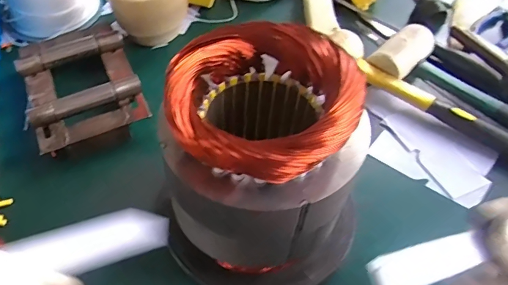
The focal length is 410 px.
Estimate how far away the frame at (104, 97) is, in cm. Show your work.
Edges: (26, 117), (138, 77)
Actual size: about 15.1 cm
Size in pixels = sqrt((138 - 26)^2 + (117 - 77)^2) = 119 px
Depth = focal length * actual size / size in pixels = 410 * 15.1 / 119 = 52.0 cm
